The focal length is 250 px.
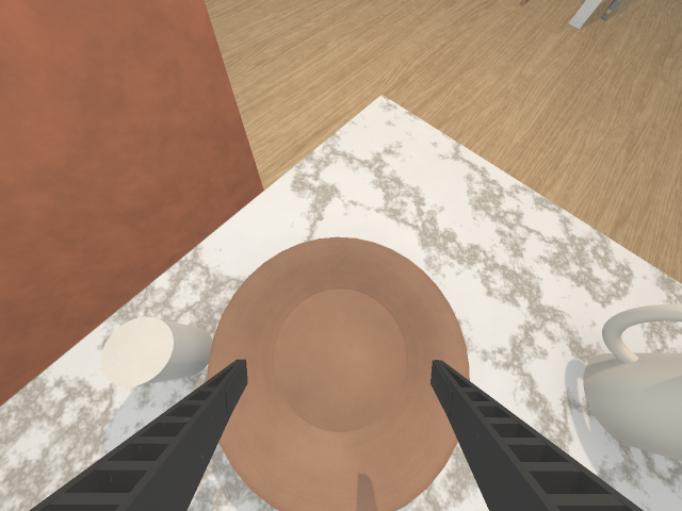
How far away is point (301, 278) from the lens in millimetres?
197

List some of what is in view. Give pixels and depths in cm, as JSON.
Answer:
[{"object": "cylinder", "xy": [155, 351], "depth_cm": 12.9}, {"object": "plate", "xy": [338, 377], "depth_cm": 18.0}]

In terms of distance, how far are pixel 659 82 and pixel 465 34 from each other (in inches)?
50.29

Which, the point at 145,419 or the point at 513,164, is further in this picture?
the point at 513,164

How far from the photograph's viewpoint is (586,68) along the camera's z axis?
1.562m

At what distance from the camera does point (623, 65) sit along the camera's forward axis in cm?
161.8

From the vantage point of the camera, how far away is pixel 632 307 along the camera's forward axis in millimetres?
228

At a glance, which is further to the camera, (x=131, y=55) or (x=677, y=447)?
(x=131, y=55)

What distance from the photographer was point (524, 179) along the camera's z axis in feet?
3.810

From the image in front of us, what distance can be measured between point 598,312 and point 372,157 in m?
0.256

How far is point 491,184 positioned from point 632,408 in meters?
0.208

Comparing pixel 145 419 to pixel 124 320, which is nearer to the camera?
pixel 145 419

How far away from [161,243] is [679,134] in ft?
8.477

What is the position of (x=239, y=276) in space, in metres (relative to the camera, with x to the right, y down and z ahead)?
(-0.084, 0.017, 0.204)

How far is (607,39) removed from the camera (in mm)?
1723

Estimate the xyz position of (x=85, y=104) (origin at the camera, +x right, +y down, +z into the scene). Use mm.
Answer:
(-382, -226, 370)

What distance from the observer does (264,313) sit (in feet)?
0.605

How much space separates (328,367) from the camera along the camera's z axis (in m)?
0.181
